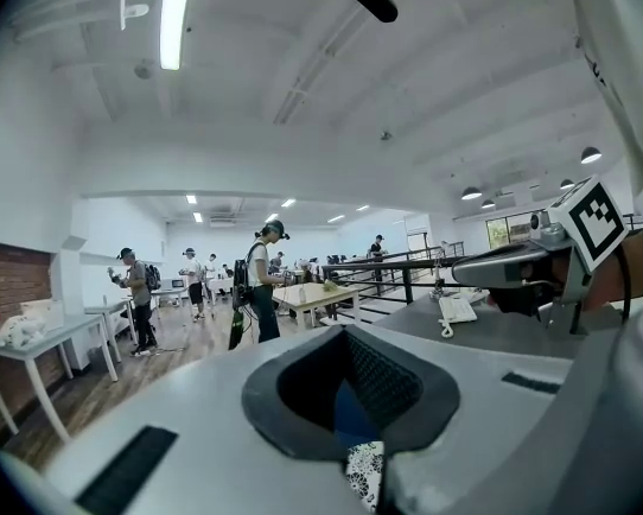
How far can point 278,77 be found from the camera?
1.673 metres

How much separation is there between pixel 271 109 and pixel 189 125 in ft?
4.140

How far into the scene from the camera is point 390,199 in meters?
3.908

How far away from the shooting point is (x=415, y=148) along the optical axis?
3500 mm

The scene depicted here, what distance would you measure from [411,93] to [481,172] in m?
4.351

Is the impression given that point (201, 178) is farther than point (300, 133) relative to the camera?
No

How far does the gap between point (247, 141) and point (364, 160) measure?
2427mm

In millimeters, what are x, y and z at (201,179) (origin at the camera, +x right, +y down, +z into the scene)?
(-1614, -984, 2022)

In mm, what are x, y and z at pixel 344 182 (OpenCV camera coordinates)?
(434, -1454, 3235)

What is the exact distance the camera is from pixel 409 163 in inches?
162.24

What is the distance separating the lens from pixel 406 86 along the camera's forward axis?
1.877 metres

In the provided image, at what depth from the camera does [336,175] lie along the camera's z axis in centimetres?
313.9

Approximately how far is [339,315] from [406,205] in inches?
126.30

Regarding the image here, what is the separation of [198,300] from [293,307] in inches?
138.92

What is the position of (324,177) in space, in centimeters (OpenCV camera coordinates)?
(3.7, -143.7, 301.5)

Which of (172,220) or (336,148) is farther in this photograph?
(172,220)

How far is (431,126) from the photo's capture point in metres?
2.703

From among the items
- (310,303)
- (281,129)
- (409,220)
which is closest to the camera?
(310,303)

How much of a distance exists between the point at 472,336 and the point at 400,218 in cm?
471.9

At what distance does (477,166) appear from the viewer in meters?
3.855

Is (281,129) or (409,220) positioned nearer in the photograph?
(281,129)

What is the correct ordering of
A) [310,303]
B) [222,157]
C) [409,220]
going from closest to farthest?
1. [310,303]
2. [222,157]
3. [409,220]

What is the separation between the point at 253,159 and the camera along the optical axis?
2376mm
